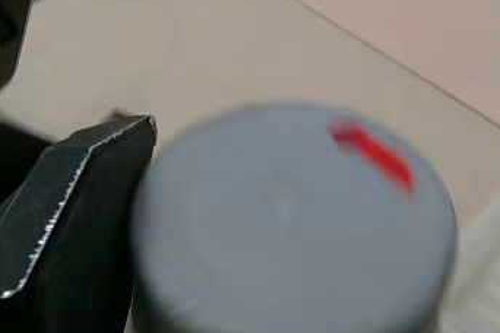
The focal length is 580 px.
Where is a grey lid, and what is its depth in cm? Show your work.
Location: (288, 251)
Endpoints: (133, 234), (455, 234)
Span in the image = 455 − 133 = 322 px
True span ≈ 4.6 cm
Distance = focal length × true span / span in the image = 580 × 4.6 / 322 = 8.3 cm
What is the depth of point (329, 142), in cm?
9.6
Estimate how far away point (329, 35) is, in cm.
44.3
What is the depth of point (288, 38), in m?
0.439
